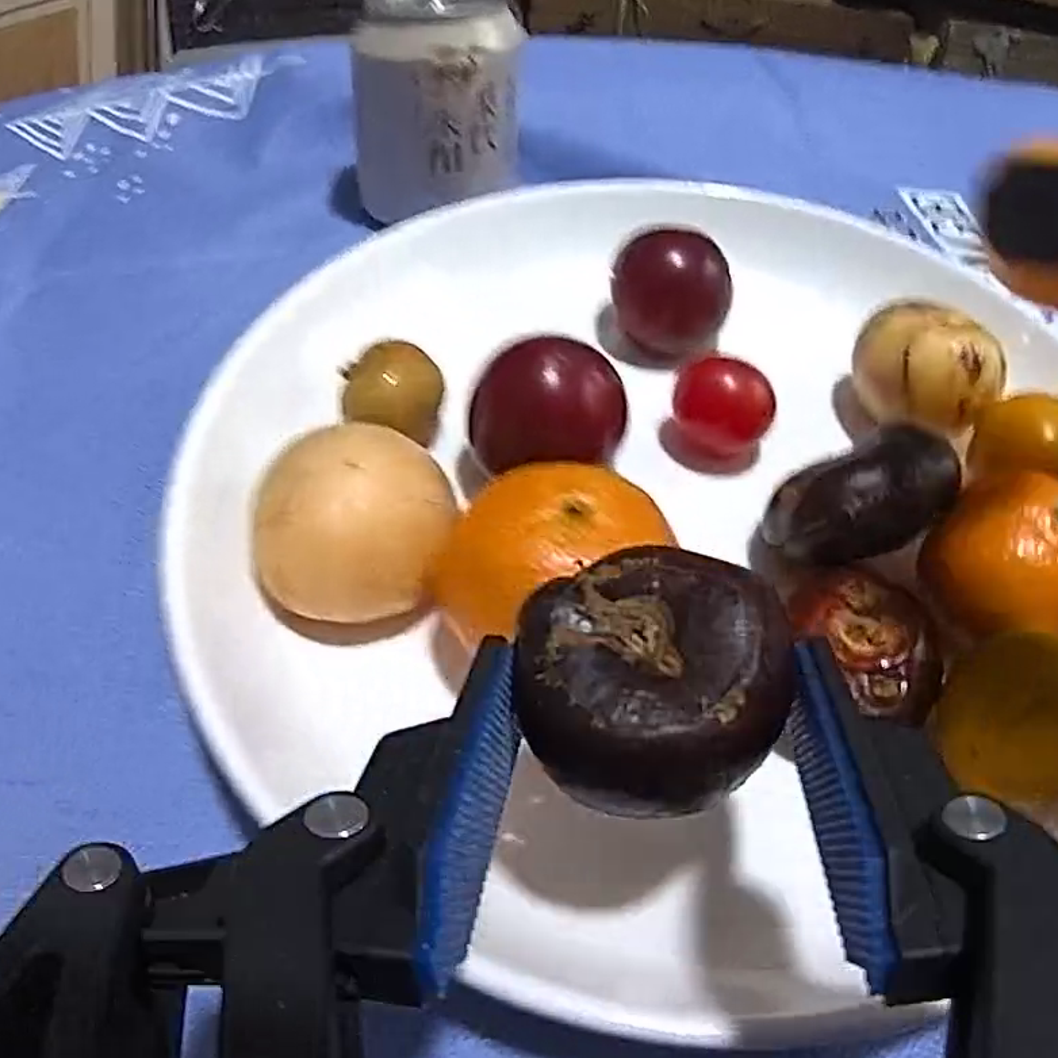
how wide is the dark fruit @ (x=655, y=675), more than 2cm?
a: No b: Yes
b
